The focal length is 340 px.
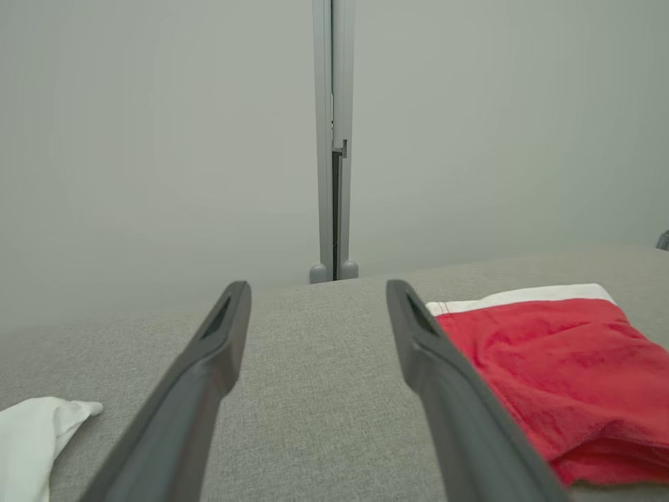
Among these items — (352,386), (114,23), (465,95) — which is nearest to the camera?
(352,386)

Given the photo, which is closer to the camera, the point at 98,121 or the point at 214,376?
the point at 214,376

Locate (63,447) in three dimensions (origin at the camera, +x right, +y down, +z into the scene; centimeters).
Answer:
(-17.0, 12.3, 19.8)

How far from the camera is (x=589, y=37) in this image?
699mm

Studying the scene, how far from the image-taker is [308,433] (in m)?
0.218

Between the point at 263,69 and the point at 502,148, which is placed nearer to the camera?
the point at 263,69

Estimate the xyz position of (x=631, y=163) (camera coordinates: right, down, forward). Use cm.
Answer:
(74.2, -21.9, 85.3)

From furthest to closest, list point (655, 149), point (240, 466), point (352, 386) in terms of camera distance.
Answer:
point (655, 149), point (352, 386), point (240, 466)

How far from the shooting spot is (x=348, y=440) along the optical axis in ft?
0.698

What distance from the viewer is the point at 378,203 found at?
0.733 metres

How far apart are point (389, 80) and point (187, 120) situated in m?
0.366

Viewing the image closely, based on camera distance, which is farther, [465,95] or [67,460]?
[465,95]

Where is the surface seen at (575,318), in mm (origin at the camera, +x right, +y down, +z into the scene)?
(176, 49, 246)

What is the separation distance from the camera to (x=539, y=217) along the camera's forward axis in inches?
33.44

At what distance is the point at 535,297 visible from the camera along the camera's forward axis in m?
0.275

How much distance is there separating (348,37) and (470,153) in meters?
0.339

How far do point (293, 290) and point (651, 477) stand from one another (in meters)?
0.345

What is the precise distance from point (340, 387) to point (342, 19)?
595 mm

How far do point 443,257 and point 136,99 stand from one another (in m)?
0.697

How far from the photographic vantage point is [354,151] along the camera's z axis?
0.677 metres

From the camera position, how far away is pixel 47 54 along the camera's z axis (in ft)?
1.625

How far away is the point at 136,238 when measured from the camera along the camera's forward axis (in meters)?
0.629

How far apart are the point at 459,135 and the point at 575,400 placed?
0.627m
